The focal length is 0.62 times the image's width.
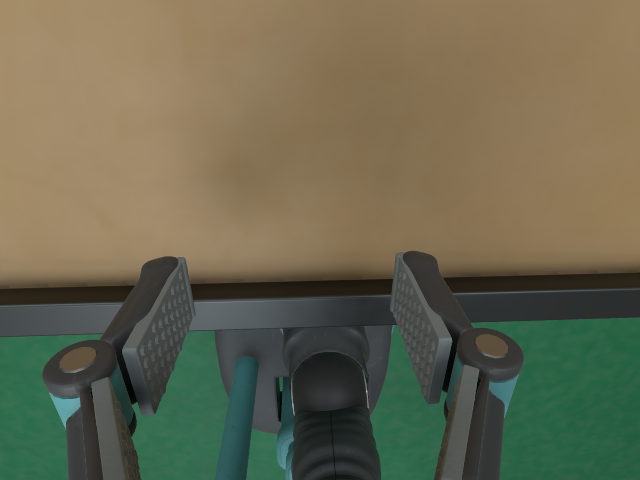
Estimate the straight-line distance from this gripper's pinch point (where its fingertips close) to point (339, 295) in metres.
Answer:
0.062

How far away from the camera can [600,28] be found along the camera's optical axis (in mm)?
155

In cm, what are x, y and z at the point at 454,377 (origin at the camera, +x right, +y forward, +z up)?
(3.4, 10.1, -3.5)

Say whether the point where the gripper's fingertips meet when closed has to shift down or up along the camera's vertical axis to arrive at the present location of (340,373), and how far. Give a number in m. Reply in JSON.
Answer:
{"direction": "down", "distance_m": 0.176}

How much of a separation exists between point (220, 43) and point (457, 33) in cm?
9.0

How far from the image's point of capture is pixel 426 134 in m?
0.172

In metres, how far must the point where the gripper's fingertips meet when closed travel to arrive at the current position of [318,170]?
0.066

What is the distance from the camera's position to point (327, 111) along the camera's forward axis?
0.165 m

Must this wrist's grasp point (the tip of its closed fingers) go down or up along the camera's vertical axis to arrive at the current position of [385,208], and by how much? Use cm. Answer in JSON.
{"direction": "up", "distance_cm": 3.4}

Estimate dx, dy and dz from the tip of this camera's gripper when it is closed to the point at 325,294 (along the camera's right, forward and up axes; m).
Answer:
(0.012, 0.059, -0.007)

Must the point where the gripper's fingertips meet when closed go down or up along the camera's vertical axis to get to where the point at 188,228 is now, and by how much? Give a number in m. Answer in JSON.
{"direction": "up", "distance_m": 0.025}

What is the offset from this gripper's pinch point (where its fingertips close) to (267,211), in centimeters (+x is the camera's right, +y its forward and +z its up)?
(-1.5, 5.1, 3.3)

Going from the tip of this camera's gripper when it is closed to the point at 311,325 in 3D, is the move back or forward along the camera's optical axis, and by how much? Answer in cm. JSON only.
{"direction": "forward", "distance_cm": 6.5}

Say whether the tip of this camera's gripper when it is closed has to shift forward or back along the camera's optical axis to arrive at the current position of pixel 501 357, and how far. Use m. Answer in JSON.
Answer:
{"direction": "back", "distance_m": 0.041}

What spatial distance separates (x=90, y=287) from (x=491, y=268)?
0.661ft

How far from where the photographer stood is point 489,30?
154 mm

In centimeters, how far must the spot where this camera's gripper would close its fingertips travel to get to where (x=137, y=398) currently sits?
5.3

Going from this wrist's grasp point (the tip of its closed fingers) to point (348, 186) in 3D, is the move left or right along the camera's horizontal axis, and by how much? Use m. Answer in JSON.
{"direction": "right", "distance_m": 0.022}

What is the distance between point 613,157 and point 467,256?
77mm

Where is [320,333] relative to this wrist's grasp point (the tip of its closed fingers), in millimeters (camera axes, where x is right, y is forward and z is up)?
(10, 538, -137)
